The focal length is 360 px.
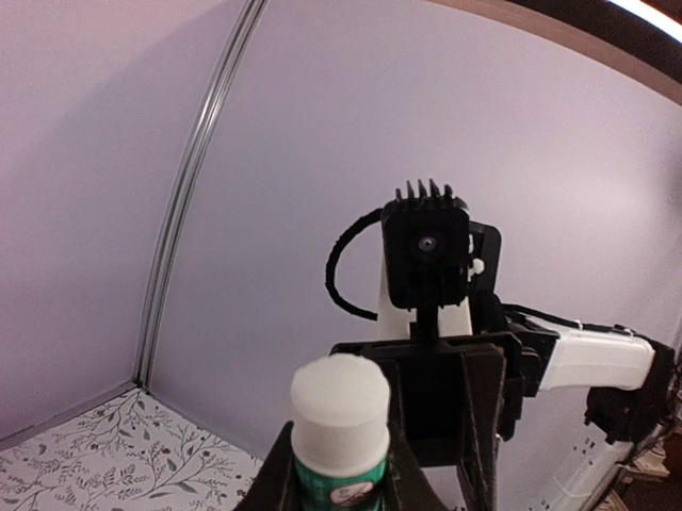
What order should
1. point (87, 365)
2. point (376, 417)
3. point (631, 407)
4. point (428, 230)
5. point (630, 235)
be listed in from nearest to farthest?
point (376, 417) → point (428, 230) → point (631, 407) → point (630, 235) → point (87, 365)

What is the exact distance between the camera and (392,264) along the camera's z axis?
147mm

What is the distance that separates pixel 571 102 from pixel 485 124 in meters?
0.179

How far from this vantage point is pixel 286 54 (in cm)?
62.5

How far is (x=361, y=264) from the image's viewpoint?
0.609 meters

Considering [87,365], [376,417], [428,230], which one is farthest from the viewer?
[87,365]

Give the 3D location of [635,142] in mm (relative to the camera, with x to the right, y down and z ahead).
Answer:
(551, -202, 496)

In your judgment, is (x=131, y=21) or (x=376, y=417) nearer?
(x=376, y=417)

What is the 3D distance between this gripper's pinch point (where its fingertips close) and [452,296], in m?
0.084

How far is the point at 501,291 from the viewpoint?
22.22 inches

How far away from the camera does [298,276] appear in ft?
2.075

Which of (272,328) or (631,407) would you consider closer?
(631,407)

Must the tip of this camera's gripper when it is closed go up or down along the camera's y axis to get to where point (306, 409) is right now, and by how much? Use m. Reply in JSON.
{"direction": "up", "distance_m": 0.025}

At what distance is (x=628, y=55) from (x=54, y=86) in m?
2.712

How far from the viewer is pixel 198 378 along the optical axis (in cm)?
68.5

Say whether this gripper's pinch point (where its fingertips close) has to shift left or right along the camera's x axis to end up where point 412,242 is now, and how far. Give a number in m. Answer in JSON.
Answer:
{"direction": "right", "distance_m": 0.029}

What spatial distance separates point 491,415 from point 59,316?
0.604 m

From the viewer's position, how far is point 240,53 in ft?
2.099

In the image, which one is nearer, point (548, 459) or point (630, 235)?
point (630, 235)

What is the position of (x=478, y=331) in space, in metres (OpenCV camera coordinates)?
(0.103, 0.059, 0.249)

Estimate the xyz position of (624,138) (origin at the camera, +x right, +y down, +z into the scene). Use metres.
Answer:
(0.526, -0.206, 0.502)

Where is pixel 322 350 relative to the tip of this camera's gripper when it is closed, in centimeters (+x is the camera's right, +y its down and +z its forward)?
(-2.9, 12.5, 53.5)

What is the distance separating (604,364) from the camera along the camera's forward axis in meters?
0.272

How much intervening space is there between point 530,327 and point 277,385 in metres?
0.508

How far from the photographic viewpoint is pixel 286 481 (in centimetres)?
6.4

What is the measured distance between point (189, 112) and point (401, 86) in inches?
15.49

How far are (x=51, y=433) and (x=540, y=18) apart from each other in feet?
9.092
